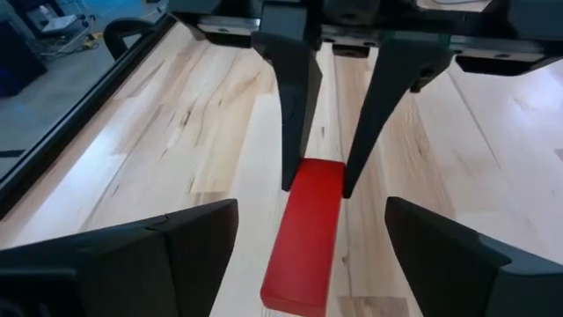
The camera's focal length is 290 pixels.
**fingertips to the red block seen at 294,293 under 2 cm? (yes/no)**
no

